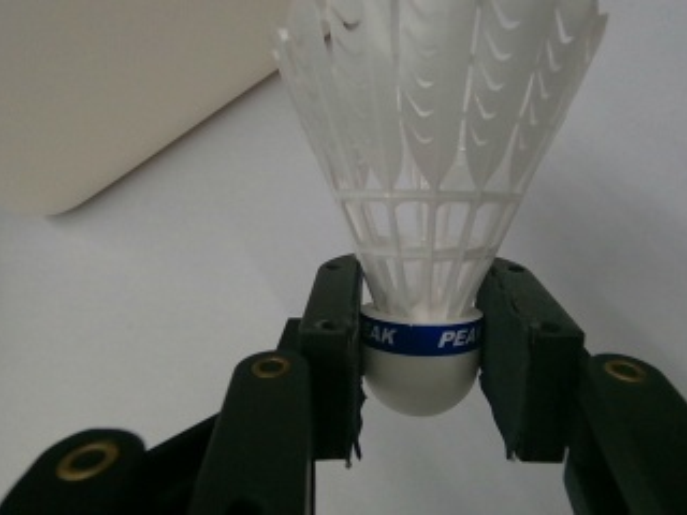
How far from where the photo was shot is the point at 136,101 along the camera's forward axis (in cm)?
21.0

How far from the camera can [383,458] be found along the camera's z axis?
168 millimetres

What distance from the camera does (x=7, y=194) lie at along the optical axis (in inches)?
8.52

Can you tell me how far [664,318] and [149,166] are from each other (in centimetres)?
24.5

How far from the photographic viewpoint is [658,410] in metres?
0.058

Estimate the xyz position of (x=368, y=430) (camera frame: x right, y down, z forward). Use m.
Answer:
(0.009, 0.064, 0.173)

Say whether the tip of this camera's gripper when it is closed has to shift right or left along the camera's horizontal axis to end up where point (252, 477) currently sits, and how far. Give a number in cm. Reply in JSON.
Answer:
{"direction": "left", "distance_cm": 2.6}

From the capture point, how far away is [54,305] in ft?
0.763

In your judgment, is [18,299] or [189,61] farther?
[18,299]

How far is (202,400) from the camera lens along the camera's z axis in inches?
7.66

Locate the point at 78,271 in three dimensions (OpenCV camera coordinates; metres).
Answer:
(-0.130, 0.007, 0.237)

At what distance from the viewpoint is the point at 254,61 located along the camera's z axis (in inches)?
8.92

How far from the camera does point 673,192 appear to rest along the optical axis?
0.176 meters

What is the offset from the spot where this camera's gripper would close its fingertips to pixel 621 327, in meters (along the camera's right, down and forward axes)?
(0.085, 0.019, 0.052)

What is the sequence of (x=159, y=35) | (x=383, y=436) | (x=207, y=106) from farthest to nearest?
1. (x=207, y=106)
2. (x=159, y=35)
3. (x=383, y=436)

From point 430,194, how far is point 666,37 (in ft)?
0.670

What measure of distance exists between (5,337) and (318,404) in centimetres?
22.4

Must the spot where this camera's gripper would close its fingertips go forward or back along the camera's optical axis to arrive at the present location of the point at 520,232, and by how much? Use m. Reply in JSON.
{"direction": "forward", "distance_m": 0.075}

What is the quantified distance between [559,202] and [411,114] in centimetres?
14.0

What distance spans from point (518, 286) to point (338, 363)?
1.47 inches

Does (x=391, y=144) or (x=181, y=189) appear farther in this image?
(x=181, y=189)

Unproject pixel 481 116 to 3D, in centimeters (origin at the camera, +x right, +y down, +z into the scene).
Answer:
(2.1, -2.1, 7.0)

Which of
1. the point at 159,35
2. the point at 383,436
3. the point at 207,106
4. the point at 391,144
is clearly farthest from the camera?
the point at 207,106

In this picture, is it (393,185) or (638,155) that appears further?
(638,155)

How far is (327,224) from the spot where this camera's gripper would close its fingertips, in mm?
104

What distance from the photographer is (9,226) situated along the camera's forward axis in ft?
0.857

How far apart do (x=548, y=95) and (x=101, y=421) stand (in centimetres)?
21.0
